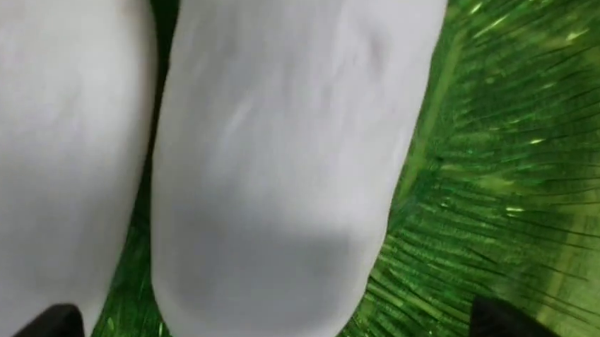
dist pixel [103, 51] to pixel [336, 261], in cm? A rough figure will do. approximately 6cm
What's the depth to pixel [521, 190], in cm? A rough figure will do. approximately 18cm
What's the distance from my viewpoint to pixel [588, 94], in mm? approximately 176mm
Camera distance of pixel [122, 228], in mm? approximately 139mm
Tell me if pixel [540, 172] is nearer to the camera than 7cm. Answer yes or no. no
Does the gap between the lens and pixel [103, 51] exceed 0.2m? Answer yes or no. no
